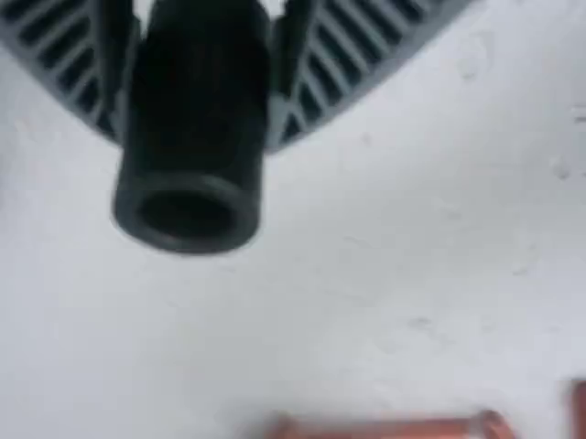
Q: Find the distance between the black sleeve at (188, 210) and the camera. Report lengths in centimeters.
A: 11.4 cm
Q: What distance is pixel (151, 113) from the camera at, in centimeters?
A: 10.3 cm
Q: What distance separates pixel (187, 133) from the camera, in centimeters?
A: 10.0 cm
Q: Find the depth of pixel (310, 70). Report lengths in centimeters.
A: 9.9 cm
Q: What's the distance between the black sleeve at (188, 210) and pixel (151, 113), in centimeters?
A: 2.7 cm
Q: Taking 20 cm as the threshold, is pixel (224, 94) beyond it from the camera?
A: no
